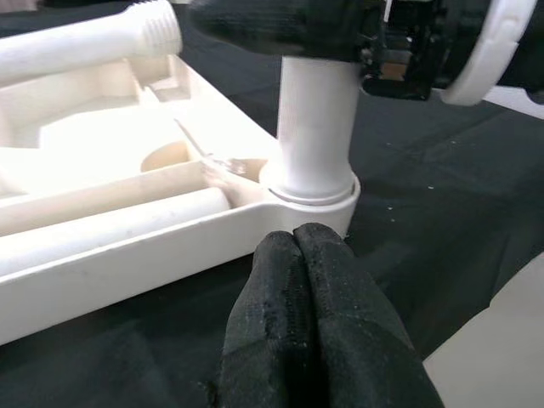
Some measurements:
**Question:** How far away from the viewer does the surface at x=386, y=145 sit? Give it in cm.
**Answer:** It's 30.5 cm away.

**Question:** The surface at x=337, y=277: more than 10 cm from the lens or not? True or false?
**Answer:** False

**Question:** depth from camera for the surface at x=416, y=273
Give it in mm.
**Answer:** It's roughly 201 mm from the lens.

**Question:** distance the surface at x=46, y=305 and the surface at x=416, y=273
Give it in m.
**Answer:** It comes to 0.191 m.

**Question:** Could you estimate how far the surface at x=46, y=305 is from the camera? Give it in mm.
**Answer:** Approximately 152 mm.

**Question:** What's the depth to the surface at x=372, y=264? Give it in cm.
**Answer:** It's 20.1 cm away.

